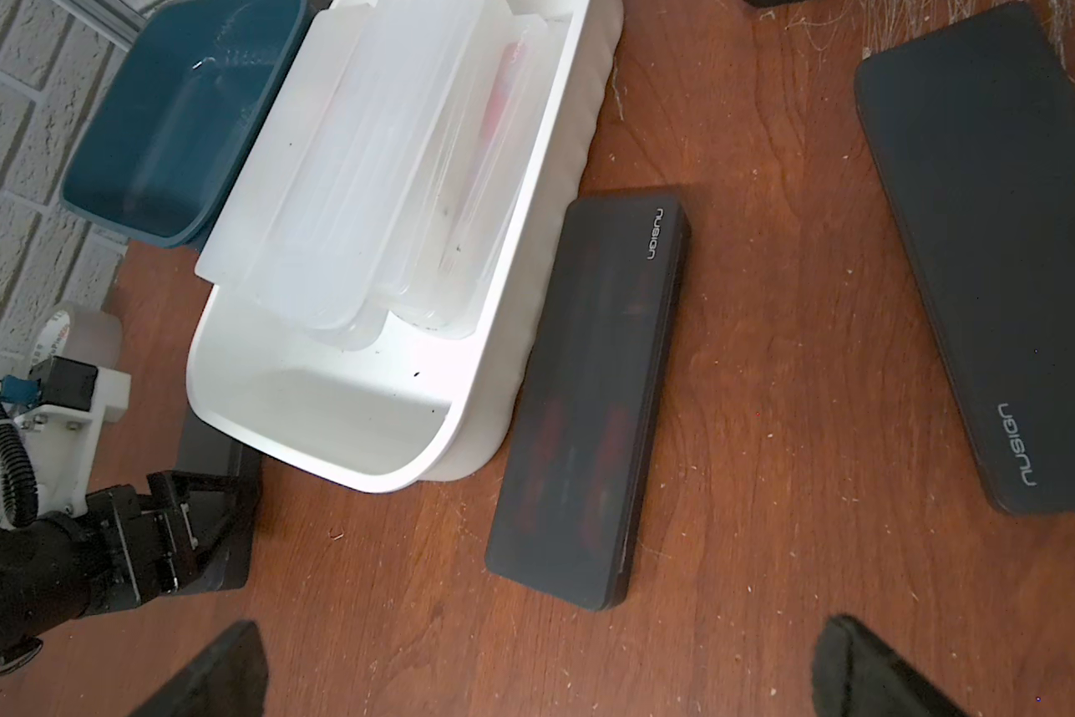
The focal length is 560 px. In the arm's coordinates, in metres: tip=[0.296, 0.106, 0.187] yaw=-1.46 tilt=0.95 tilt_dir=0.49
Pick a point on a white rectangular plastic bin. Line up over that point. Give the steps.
White rectangular plastic bin: pixel (386, 415)
Where the gripper would land: (737, 611)
Gap right in the picture ≈ -0.211 m
Gap up in the picture ≈ 0.104 m
Picture right, in the arm's axes = (cos(yaw), sin(yaw)) = (cos(-1.46), sin(-1.46)) = (0.111, -0.994)
Picture up, in the arm's axes = (-sin(yaw), cos(yaw)) = (0.994, 0.111)
Move = gap right · picture right + gap up · picture up = -0.211 · (0.111, -0.994) + 0.104 · (0.994, 0.111) = (0.080, 0.221) m
Target = tip + move = (0.296, 0.106) + (0.080, 0.221) = (0.376, 0.327) m
Length of the move = √(0.080² + 0.221²) = 0.235 m
Lined up before moving (within 0.02 m)? 0.235 ≥ 0.02, so no
